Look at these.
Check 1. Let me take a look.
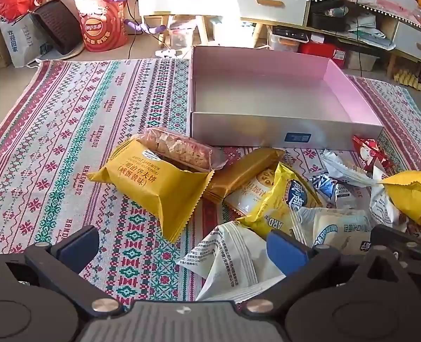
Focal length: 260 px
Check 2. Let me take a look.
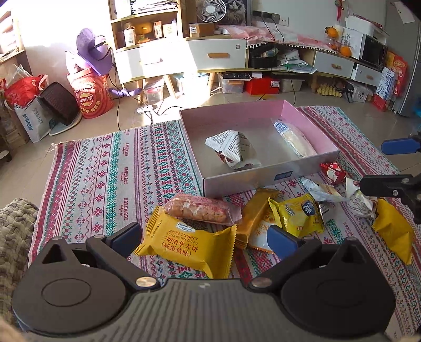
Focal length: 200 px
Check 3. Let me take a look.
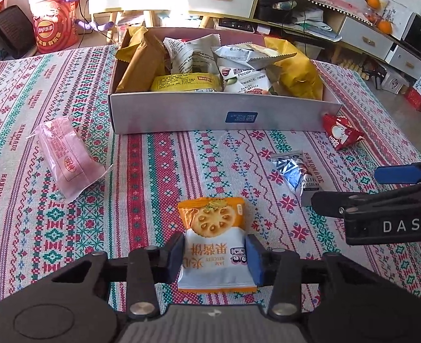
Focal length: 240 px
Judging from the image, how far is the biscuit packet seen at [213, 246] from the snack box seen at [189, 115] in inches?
roughly 5.1in
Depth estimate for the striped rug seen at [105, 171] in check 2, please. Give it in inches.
It's about 13.0in away.
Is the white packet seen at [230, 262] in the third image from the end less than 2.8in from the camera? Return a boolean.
false
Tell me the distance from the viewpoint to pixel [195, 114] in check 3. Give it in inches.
Its depth is about 8.8in.
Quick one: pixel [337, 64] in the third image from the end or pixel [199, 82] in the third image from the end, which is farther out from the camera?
Pixel [337, 64] in the third image from the end is further.
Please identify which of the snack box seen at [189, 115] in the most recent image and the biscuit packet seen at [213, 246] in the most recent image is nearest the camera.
The biscuit packet, I think.
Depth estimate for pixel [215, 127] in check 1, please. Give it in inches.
11.3in.
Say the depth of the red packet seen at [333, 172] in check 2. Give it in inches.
Depth: 10.8in.
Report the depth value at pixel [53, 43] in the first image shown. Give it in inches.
The depth is 42.4in.
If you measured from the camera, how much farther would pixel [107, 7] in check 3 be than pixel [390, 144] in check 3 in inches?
Pixel [107, 7] in check 3 is farther by 21.6in.
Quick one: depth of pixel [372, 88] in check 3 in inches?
Its depth is about 51.7in.
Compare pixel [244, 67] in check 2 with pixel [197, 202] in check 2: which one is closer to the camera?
Pretty sure it's pixel [197, 202] in check 2.
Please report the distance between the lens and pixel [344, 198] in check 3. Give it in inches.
About 5.8in from the camera.
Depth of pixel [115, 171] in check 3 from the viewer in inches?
The depth is 7.8in.
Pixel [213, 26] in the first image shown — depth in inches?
Roughly 47.5in.
